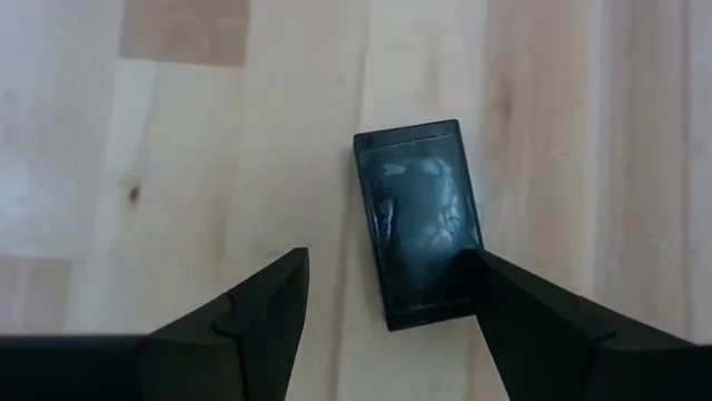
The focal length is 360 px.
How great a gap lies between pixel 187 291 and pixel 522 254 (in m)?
0.113

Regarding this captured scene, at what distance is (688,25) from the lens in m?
0.129

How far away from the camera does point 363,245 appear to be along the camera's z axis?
122 millimetres

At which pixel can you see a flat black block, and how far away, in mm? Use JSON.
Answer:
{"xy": [422, 224], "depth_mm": 102}

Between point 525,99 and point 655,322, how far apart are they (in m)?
0.088

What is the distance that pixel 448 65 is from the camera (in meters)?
0.127

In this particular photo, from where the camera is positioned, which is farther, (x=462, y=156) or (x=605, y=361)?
(x=462, y=156)

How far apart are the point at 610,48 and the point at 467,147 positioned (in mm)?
64

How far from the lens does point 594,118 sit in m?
0.126

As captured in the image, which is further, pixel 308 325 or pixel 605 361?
pixel 308 325

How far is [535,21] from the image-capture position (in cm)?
12.9

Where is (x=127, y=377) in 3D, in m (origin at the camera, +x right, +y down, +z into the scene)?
(-0.023, 0.018, 0.036)

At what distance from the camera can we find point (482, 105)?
0.413 ft

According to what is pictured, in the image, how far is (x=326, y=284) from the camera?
0.121m

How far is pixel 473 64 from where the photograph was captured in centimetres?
12.7

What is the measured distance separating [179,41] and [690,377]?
0.153 metres

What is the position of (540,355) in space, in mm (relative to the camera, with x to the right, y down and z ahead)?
(37, 31, 73)

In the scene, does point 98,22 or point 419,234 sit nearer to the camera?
point 419,234
